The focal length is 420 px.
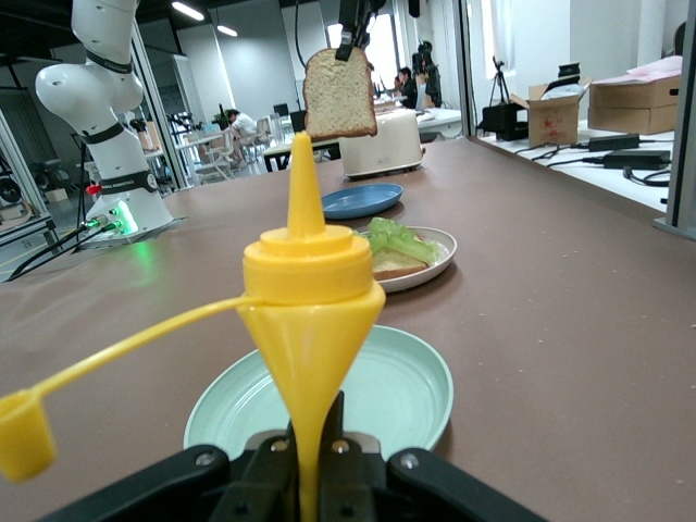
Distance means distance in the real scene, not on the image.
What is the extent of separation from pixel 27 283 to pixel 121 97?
0.445 m

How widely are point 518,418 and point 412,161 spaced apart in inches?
39.32

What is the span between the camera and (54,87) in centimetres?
85.5

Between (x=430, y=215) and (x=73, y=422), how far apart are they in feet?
2.001

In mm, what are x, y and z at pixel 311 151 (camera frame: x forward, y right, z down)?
(120, -11, -32)

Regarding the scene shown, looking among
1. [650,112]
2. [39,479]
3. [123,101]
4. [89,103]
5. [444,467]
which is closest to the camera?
[444,467]

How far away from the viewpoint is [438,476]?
103 millimetres

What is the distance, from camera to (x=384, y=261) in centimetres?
54.4

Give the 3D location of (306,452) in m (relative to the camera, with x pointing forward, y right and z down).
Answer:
(0.118, -0.013, 0.054)

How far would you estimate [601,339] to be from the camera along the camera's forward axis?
1.171 ft

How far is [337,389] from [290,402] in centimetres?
1.4

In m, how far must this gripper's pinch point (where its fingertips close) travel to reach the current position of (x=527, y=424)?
0.187

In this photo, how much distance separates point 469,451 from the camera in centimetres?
27.4

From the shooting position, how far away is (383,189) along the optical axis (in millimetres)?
951

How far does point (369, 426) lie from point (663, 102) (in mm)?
1298

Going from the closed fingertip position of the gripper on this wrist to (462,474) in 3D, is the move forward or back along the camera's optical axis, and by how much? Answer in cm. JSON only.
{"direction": "back", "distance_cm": 5.9}

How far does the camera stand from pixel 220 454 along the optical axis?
0.114 m

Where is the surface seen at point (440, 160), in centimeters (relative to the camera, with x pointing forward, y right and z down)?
(129.5, 27.7, -31.6)

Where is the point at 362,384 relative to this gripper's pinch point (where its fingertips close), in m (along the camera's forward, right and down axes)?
(0.182, 0.021, 0.040)

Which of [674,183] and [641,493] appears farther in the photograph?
[674,183]

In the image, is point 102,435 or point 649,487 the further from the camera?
point 102,435

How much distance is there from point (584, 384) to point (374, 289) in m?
0.267

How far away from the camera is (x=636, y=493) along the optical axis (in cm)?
22.9

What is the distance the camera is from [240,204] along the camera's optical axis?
117.3 cm

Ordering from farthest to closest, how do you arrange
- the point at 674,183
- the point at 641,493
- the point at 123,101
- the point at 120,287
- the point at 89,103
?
the point at 123,101
the point at 89,103
the point at 120,287
the point at 674,183
the point at 641,493

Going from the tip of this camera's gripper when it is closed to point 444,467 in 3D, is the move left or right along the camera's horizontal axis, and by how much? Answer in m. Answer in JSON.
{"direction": "right", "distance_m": 0.035}
